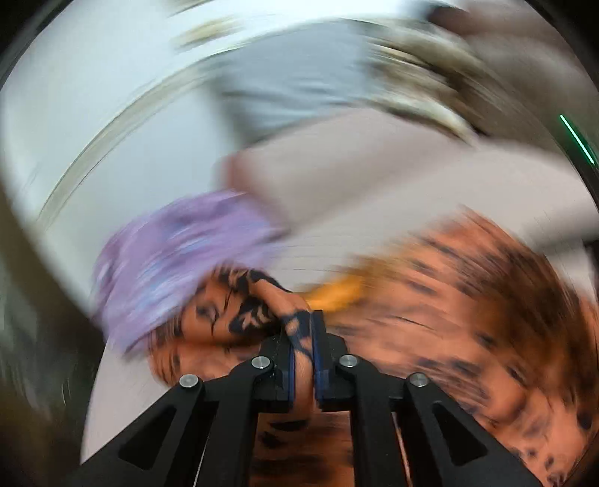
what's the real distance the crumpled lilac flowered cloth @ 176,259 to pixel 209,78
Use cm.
60.8
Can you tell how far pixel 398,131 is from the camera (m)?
0.506
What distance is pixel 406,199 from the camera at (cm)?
45.6
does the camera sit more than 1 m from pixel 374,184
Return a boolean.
False
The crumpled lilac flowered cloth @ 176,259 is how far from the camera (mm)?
412
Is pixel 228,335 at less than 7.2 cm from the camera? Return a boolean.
False
